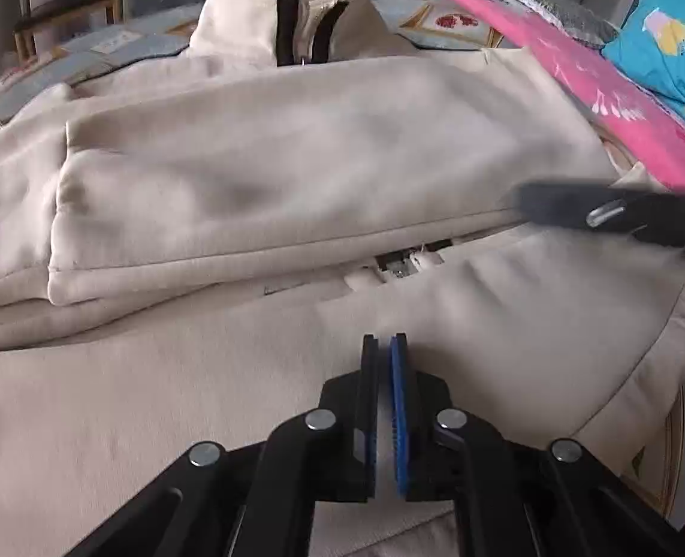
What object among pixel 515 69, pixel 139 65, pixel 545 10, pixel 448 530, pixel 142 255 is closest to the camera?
pixel 448 530

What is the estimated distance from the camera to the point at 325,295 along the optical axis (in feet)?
0.449

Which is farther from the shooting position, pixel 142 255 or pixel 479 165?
pixel 479 165

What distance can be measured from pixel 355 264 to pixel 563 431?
0.105 m

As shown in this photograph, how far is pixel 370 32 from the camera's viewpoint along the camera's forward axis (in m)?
0.284

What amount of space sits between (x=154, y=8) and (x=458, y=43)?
1.489 metres

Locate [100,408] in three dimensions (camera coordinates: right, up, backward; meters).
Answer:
(-0.082, -0.044, -0.100)

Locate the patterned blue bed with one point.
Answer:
(78, 54)

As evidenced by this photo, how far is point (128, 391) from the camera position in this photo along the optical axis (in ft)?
0.344

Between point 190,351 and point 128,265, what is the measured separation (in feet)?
0.127

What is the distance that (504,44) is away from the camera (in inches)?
13.83

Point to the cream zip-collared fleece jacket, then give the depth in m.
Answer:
(282,168), 0.172 m

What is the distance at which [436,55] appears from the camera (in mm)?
312

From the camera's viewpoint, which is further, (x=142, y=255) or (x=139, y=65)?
(x=139, y=65)

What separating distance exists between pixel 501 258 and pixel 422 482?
0.377ft

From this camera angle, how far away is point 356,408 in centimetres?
8.6

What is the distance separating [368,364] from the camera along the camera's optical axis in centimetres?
10.5

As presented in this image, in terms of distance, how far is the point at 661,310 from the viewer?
0.462ft

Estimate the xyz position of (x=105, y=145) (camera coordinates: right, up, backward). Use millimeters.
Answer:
(-132, 70, -163)
